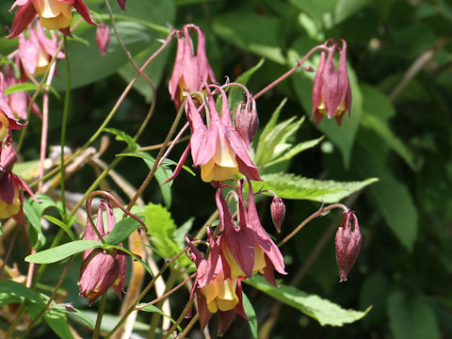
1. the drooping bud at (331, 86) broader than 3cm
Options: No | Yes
No
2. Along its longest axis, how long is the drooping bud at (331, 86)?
2.8cm
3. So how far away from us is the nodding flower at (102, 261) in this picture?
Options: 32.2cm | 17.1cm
32.2cm
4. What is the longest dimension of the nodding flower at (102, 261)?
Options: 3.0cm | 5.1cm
3.0cm
